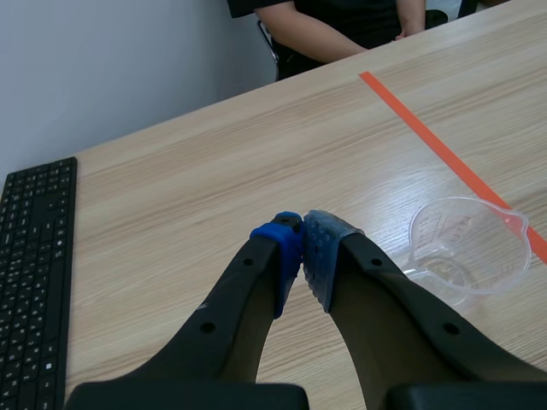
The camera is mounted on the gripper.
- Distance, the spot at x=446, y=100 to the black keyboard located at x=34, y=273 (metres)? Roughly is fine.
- approx. 0.64 m
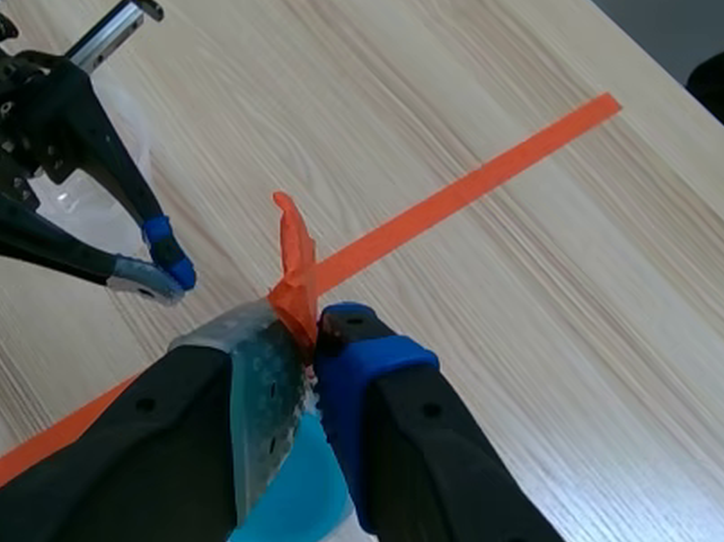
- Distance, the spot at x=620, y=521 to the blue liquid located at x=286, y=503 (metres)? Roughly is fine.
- approx. 0.21 m
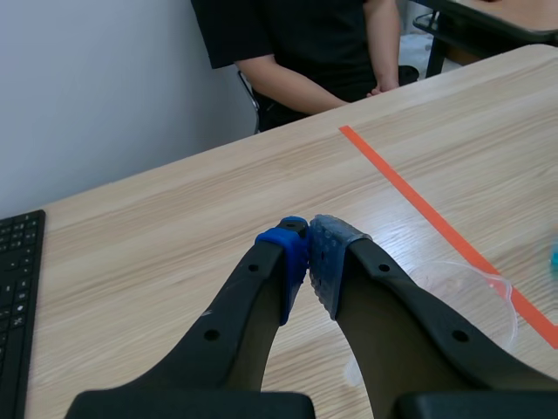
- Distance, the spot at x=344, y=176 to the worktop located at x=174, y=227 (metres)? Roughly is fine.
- approx. 0.27 m
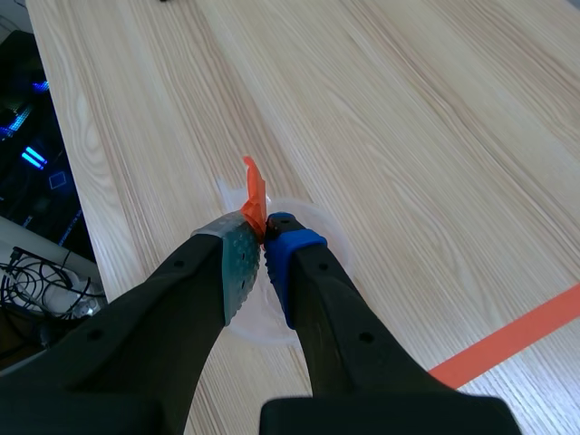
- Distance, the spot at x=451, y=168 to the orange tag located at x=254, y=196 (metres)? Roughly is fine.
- approx. 0.27 m
